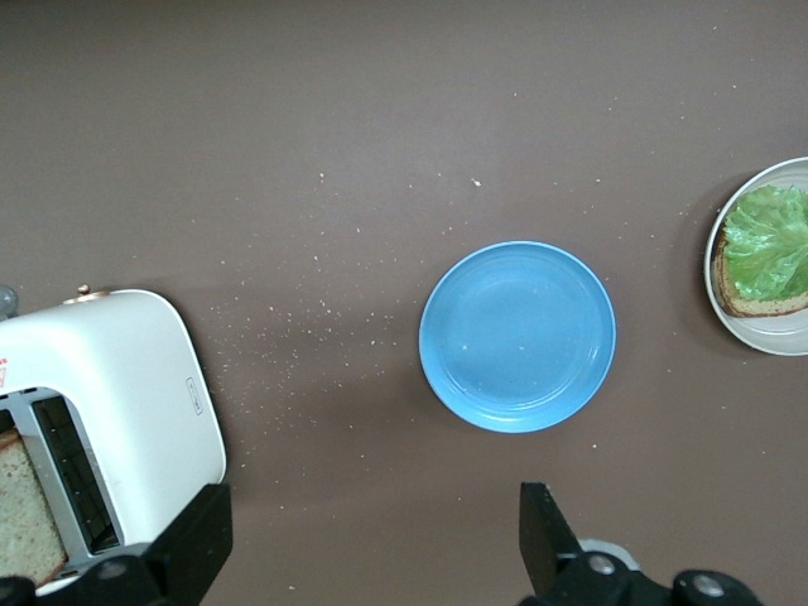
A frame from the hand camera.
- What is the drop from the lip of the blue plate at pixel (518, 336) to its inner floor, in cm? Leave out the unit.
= 1.7
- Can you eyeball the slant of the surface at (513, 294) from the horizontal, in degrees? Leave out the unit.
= 3
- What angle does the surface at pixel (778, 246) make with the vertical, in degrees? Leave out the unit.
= 76
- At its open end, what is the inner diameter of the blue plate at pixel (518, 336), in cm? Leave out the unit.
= 18.6
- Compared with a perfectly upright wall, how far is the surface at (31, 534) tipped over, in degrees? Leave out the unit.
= 2
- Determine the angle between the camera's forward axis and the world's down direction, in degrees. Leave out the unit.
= 9
